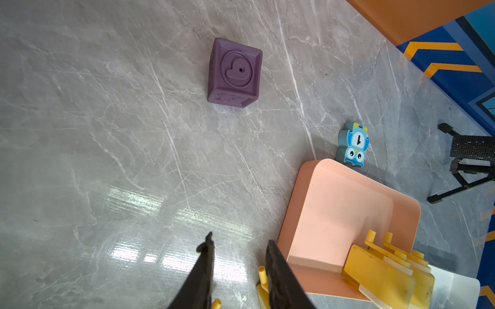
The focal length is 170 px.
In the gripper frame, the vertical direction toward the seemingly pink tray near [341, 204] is down.
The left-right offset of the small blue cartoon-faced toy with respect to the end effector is 0.19m to the right.
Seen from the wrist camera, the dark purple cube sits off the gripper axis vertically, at 0.09m up.
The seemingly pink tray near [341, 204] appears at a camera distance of 0.32m.
